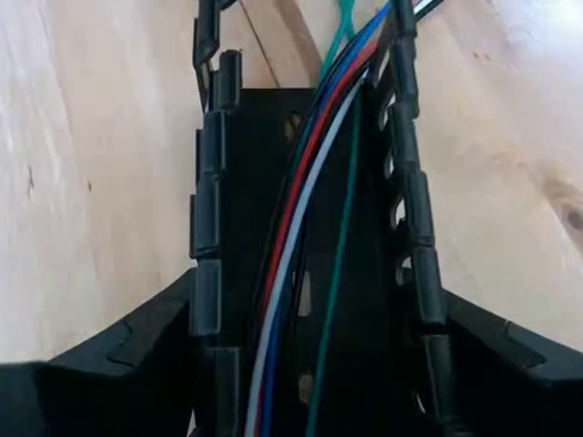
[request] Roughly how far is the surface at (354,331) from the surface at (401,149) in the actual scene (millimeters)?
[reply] 40 mm
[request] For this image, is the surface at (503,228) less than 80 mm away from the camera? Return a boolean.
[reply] false
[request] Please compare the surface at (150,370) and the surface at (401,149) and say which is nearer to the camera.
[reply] the surface at (150,370)
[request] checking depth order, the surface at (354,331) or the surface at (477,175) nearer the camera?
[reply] the surface at (354,331)
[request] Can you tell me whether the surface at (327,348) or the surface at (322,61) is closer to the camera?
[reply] the surface at (327,348)
